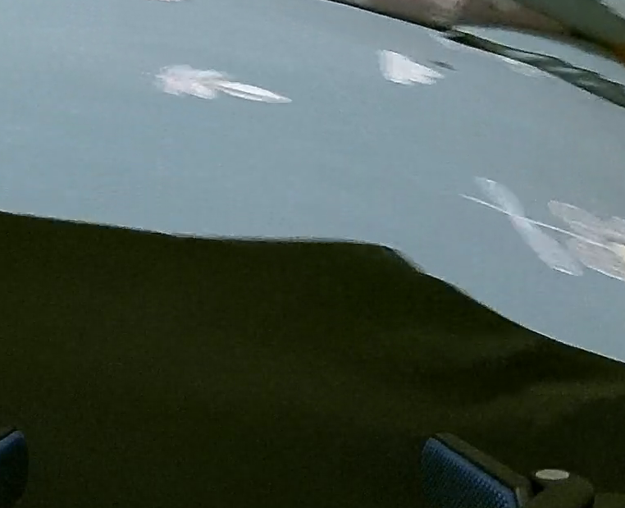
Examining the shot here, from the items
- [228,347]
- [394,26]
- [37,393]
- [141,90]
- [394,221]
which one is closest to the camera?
[37,393]

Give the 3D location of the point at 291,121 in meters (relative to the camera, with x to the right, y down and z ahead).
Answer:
(-0.016, -0.112, 0.506)

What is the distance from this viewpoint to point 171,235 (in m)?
0.31

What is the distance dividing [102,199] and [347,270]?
152 mm

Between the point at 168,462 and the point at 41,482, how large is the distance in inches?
1.87

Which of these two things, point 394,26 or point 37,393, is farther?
point 394,26

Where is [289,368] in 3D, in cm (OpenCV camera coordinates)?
(-0.9, 4.9, 26.1)

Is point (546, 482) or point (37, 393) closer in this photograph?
point (546, 482)

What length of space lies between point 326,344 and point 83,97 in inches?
12.31

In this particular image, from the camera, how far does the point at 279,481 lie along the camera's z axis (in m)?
0.22

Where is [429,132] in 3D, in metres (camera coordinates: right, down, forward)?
(0.112, -0.115, 0.565)

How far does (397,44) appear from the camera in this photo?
836 mm

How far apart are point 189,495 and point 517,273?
0.28m

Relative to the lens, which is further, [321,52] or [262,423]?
[321,52]

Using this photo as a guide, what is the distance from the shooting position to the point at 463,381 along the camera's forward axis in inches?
10.96

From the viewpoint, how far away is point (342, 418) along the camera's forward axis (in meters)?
0.24

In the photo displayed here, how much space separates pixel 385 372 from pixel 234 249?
3.94 inches

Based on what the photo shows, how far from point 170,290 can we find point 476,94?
56.6 centimetres

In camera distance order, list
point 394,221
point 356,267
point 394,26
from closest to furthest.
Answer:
point 356,267
point 394,221
point 394,26

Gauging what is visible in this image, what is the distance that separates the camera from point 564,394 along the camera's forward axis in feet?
0.92

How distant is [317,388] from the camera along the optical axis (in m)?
0.26

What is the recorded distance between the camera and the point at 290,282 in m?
0.30

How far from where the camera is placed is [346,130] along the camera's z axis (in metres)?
0.52
